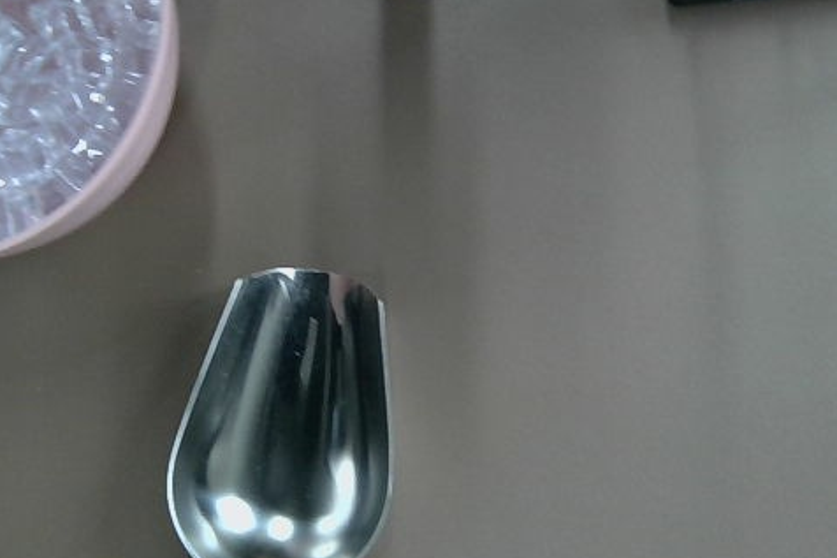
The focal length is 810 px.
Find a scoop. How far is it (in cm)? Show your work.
Position in the image: (276, 479)
Edges: (167, 496), (387, 496)
Size in pixels = 387 - 167 = 220 px
Actual size ≈ 9.7 cm
Distance = focal length * actual size / size in pixels = 810 * 9.7 / 220 = 35.7 cm
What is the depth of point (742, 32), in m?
0.398
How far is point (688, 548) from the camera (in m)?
0.379
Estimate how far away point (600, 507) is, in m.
0.384
